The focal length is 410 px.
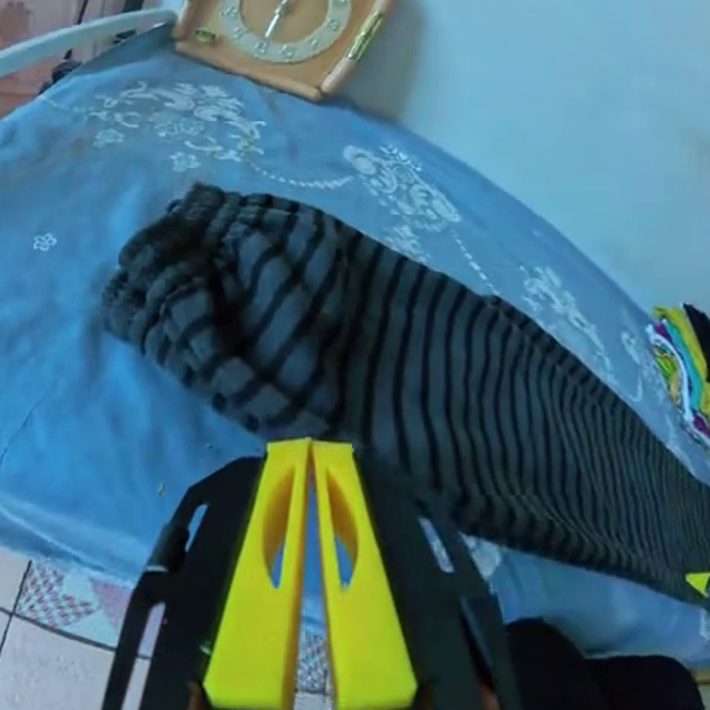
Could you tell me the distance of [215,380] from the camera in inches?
13.16

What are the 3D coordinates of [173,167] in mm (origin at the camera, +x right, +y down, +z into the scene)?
(-274, -312, 595)

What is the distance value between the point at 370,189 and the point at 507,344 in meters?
0.43

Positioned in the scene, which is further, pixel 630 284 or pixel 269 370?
pixel 630 284

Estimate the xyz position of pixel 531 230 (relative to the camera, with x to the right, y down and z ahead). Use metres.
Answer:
(0.509, -0.381, 1.150)

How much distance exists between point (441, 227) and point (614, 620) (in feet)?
2.62

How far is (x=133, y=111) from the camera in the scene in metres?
0.66

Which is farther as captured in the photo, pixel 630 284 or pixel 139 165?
pixel 630 284

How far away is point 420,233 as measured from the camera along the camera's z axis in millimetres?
804

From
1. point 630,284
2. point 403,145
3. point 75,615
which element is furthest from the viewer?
point 630,284

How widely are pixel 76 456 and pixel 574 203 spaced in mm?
1489

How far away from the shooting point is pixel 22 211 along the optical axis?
412 mm

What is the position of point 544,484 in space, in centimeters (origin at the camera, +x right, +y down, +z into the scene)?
(25.3, 15.7, 49.2)

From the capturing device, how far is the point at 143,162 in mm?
572

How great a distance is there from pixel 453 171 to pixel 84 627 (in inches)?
60.28

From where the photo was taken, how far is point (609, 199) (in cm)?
120.6

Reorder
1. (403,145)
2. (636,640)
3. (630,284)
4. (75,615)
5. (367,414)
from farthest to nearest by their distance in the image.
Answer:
1. (630,284)
2. (403,145)
3. (75,615)
4. (636,640)
5. (367,414)

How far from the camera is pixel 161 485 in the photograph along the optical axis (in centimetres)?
31.3

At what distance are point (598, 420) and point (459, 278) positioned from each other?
0.36 m

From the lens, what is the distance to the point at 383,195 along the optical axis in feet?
2.75

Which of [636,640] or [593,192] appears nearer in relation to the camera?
[636,640]

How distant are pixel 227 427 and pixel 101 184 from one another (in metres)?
0.42

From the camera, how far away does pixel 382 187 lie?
33.66 inches
